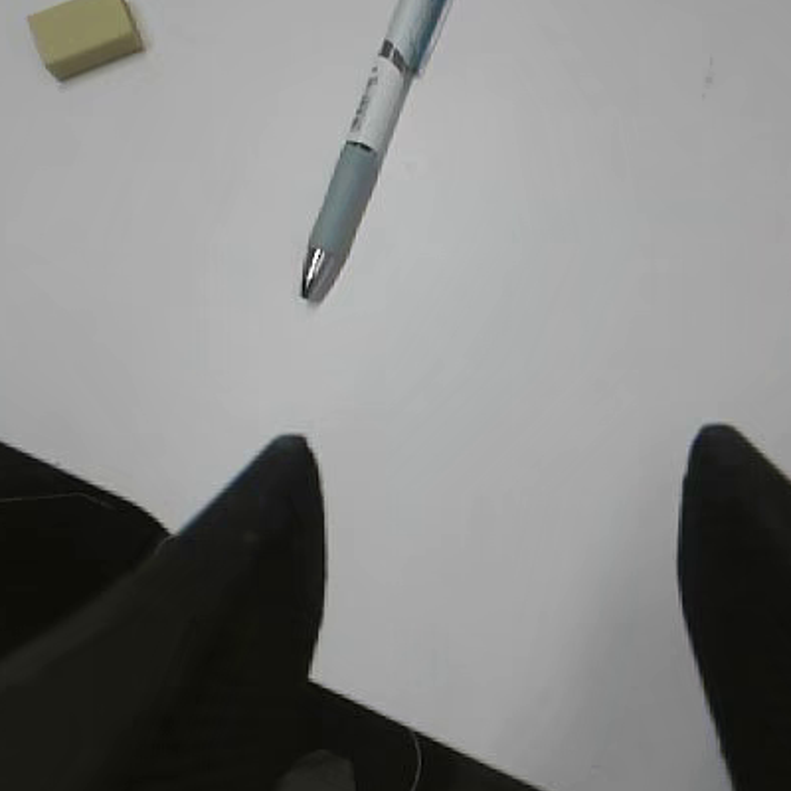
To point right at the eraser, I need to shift 5.4 inches to the left and 0.8 inches up.
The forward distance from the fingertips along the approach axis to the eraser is 9.6 inches.
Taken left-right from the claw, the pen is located 1.6 inches to the left.
